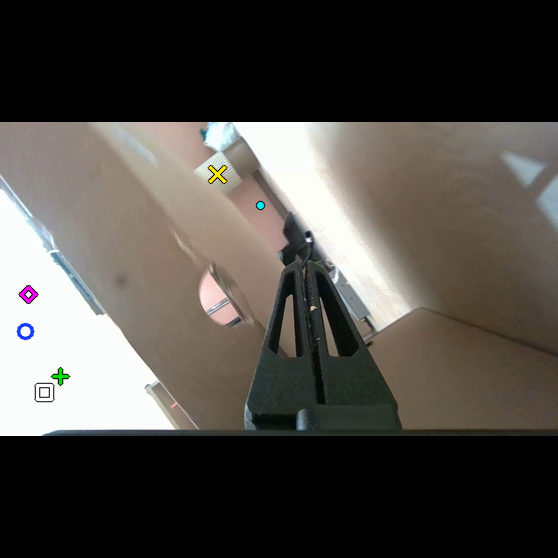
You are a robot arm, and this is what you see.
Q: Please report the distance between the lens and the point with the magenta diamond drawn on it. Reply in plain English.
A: In this image, the depth of the point with the magenta diamond drawn on it is roughly 5.4 feet.
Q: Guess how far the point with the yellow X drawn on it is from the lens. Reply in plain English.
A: Along the camera's viewing axis, the point with the yellow X drawn on it is 3.7 feet out.
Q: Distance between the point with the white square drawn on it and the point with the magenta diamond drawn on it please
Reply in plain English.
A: distance from the point with the white square drawn on it to the point with the magenta diamond drawn on it is roughly 1.9 feet
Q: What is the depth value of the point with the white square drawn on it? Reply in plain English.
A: The z-distance from the camera to the point with the white square drawn on it is 5.5 feet.
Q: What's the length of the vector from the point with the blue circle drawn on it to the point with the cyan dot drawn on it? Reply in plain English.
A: The distance from the point with the blue circle drawn on it to the point with the cyan dot drawn on it is 5.2 feet.
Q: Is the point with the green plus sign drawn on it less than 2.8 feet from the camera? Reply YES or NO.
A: NO
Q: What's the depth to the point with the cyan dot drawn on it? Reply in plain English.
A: The point with the cyan dot drawn on it is at a depth of 4.8 feet.
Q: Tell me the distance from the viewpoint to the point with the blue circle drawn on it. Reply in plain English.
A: The point with the blue circle drawn on it appears at a camera distance of 5.4 feet.
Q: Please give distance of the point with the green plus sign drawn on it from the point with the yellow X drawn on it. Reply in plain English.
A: Straight-line distance, the point with the green plus sign drawn on it to the point with the yellow X drawn on it: 5.0 feet.
